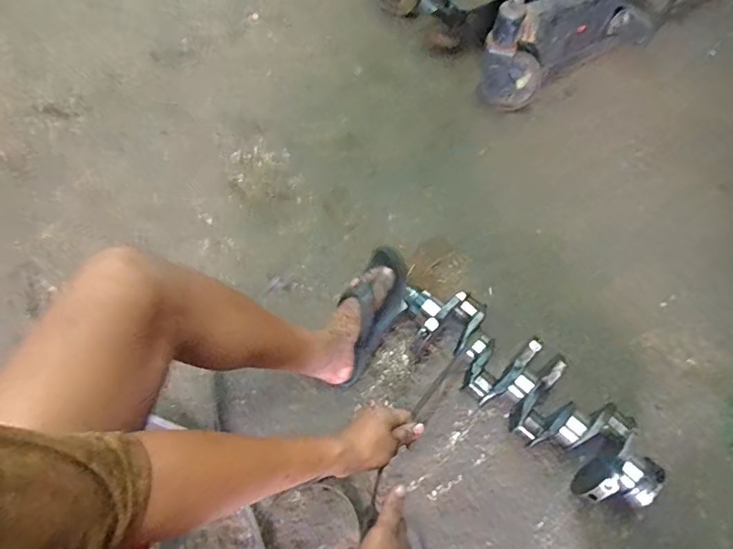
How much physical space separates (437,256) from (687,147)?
28.30 inches

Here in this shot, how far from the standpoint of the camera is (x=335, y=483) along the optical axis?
0.816 m

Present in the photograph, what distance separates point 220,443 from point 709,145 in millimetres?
1346

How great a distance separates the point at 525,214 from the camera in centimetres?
106.3

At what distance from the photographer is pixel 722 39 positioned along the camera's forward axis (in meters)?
1.335

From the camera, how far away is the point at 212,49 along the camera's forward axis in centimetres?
134.0

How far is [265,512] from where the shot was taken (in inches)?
31.09

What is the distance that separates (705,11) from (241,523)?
1808mm

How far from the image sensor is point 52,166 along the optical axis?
3.794 feet

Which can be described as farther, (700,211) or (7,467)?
(700,211)

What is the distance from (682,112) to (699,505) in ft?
3.102

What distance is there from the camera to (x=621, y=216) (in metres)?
1.066

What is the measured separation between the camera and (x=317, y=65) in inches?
49.51

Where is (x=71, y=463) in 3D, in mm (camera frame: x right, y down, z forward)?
(-185, 118, 293)

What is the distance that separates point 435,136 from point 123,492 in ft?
3.329

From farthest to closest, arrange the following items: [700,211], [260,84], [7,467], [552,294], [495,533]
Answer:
[260,84], [700,211], [552,294], [495,533], [7,467]

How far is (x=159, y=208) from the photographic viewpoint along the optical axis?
3.577 feet

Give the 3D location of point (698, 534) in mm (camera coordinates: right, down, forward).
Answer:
(563, 443, 794)

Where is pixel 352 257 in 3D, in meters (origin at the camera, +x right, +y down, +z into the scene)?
(-0.031, -0.037, 1.017)

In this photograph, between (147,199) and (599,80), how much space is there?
1.177 m

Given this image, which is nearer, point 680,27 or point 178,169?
point 178,169

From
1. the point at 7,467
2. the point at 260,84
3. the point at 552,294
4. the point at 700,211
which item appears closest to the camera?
the point at 7,467
